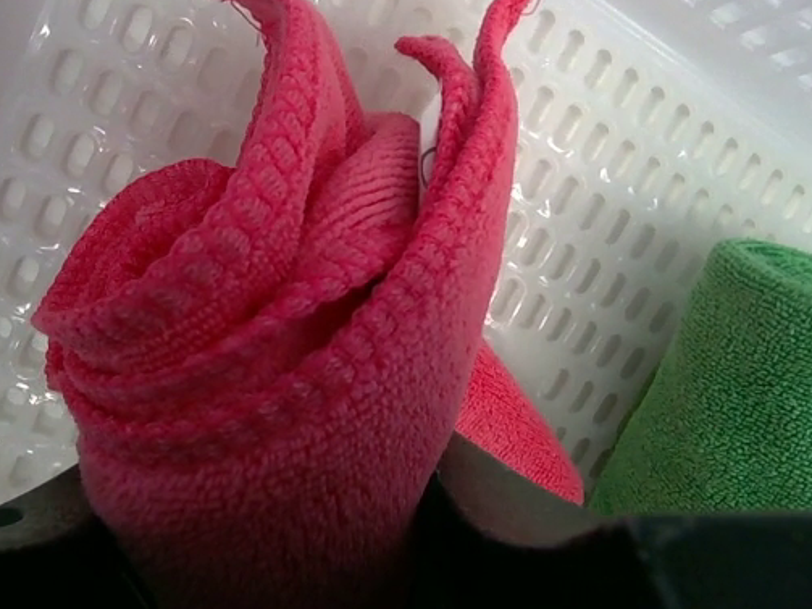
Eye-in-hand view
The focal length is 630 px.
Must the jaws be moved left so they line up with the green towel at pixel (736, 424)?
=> No.
